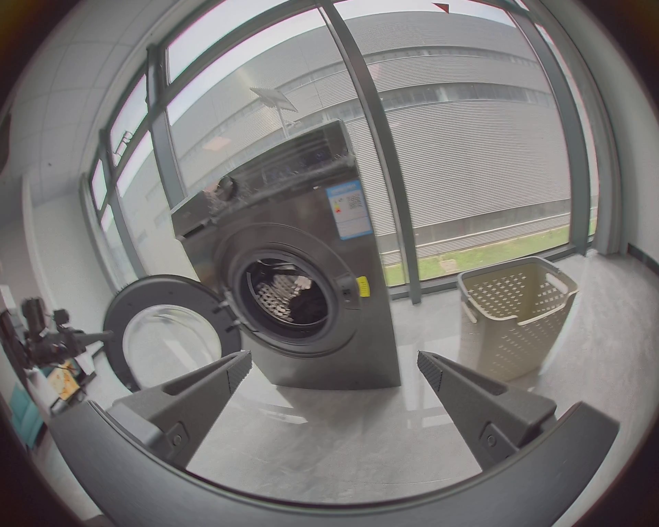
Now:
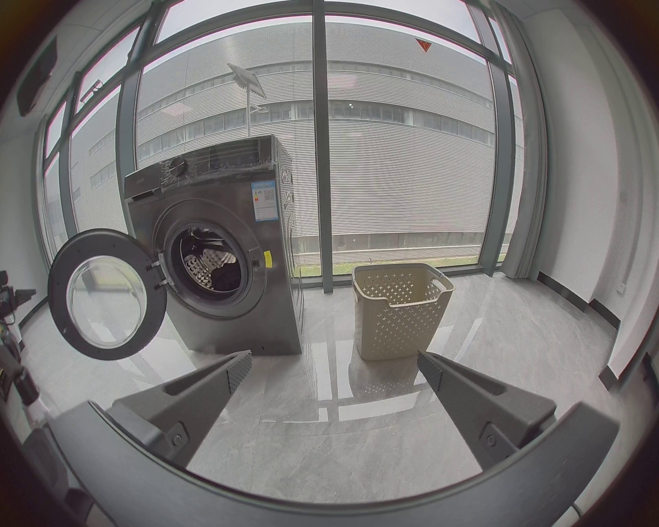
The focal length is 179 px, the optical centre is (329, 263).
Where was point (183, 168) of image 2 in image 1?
[232, 189]
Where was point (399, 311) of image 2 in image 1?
[526, 328]
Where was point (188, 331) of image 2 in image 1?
[268, 367]
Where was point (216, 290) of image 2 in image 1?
[298, 324]
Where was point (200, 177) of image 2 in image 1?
[257, 195]
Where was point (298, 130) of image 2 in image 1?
[350, 126]
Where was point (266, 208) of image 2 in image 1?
[352, 220]
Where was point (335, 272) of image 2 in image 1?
[420, 278]
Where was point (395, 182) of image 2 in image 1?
[472, 161]
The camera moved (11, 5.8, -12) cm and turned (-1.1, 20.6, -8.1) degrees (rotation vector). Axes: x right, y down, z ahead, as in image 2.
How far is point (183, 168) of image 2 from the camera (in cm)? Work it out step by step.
In image 1: (232, 189)
Lens distortion: too large to triangulate
Depth: about 38.5 cm
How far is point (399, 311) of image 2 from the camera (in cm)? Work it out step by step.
In image 1: (526, 328)
Lens distortion: too large to triangulate
Depth: about 57.3 cm
